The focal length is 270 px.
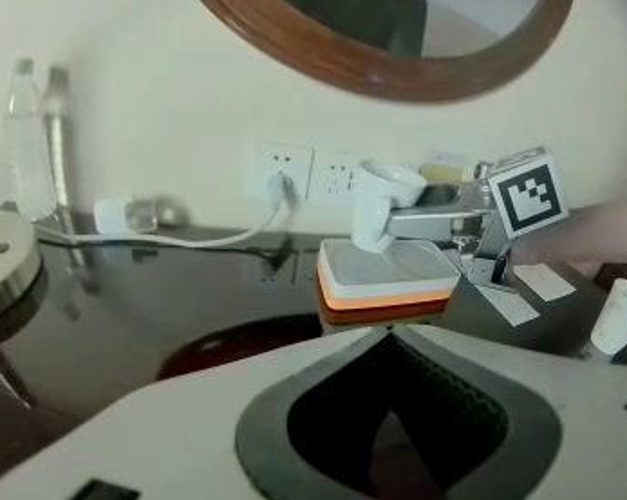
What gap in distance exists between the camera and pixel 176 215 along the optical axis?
1.440 ft

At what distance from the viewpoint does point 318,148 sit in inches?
15.77

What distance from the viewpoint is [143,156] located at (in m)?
0.380

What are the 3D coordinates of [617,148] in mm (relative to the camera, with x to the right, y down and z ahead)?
(911, -265, 469)

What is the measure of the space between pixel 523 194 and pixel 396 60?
0.867ft

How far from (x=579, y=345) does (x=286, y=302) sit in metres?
0.419

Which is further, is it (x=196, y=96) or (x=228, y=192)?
(x=228, y=192)

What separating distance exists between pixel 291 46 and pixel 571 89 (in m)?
0.614

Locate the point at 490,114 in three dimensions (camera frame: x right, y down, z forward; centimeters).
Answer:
(32.1, -24.4, 39.0)

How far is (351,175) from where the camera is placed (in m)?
0.426

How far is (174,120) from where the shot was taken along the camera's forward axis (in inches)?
14.00

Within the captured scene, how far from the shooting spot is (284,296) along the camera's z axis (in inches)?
13.71

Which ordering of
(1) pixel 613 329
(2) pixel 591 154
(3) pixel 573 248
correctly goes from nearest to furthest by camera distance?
(3) pixel 573 248, (1) pixel 613 329, (2) pixel 591 154

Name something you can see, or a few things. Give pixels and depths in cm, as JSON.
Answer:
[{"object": "orange underside", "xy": [382, 275], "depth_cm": 33.6}]

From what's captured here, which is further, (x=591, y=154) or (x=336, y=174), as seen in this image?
(x=591, y=154)

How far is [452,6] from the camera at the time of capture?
0.889ft

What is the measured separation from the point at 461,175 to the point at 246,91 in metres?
0.405

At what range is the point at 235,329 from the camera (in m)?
0.299
